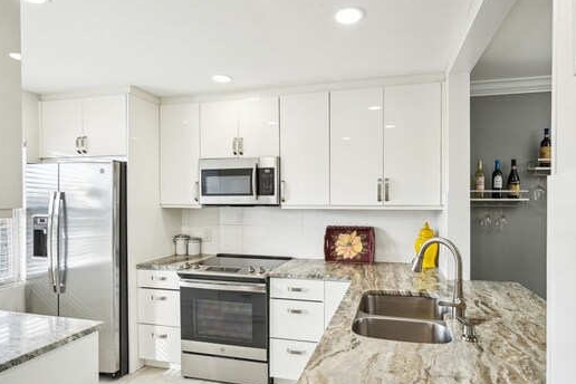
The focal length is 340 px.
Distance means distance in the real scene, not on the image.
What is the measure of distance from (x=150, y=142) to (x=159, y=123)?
0.74 feet

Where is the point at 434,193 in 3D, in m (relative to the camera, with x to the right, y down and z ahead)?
(1.09, 0.01, 2.44)

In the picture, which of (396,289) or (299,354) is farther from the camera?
(299,354)

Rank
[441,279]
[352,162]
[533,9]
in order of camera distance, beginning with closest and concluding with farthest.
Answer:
[533,9] < [441,279] < [352,162]

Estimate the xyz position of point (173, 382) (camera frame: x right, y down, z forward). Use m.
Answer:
(-0.87, 1.47, 2.67)

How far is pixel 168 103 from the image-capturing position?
317 cm

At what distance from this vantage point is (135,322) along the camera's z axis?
2.87 metres

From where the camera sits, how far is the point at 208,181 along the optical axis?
2971 mm

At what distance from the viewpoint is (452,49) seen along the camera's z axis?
2.01 meters

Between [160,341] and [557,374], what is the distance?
2840mm

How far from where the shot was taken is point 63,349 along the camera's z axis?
1453 millimetres

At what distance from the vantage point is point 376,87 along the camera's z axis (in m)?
2.57

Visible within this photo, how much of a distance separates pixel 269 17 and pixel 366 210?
1.71 meters

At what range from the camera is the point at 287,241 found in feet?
10.2

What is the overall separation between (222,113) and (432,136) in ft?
5.70

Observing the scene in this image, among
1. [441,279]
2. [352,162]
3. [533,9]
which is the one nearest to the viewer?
[533,9]

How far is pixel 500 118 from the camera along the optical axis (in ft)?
8.59

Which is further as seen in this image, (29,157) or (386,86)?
(29,157)

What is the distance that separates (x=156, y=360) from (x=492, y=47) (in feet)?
11.0

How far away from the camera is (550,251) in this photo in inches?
24.9

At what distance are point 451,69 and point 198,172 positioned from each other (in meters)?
2.14

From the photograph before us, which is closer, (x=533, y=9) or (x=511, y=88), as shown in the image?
(x=533, y=9)

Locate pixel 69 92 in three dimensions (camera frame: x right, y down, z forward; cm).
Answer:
(-183, -84, 304)
